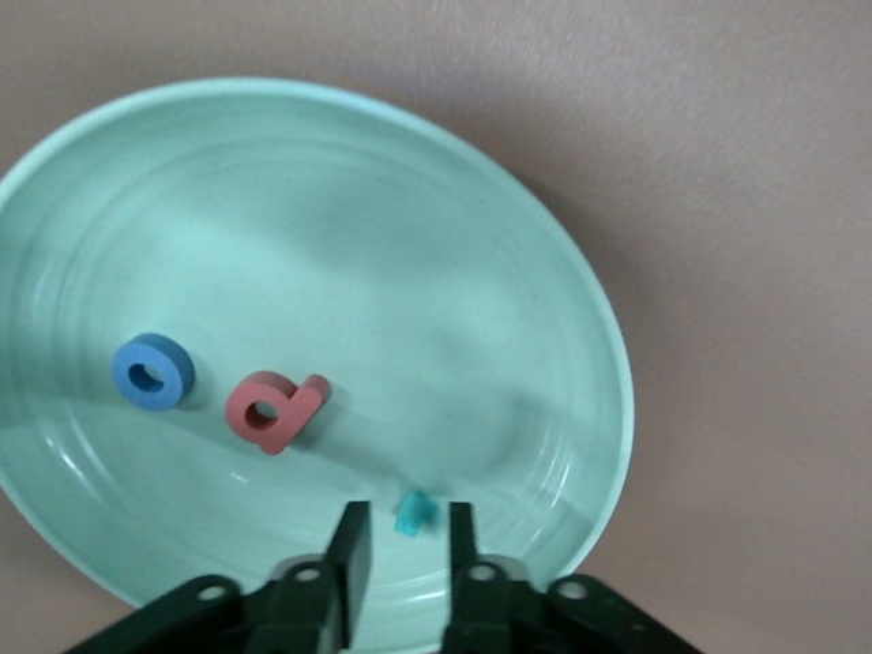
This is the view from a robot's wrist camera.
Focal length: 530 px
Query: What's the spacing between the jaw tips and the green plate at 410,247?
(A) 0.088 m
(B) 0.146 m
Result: A
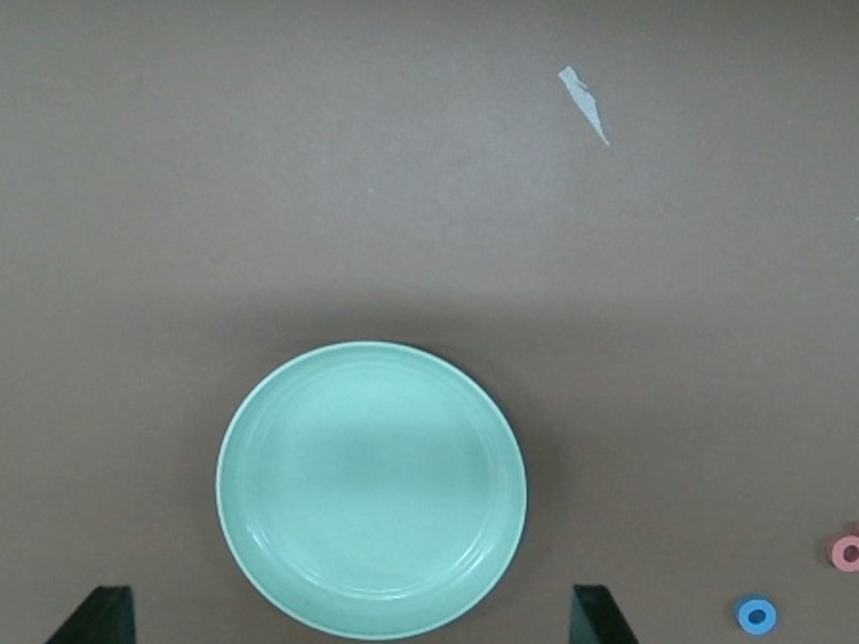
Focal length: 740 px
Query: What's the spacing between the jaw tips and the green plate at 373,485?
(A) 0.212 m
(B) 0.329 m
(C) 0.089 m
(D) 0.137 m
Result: B
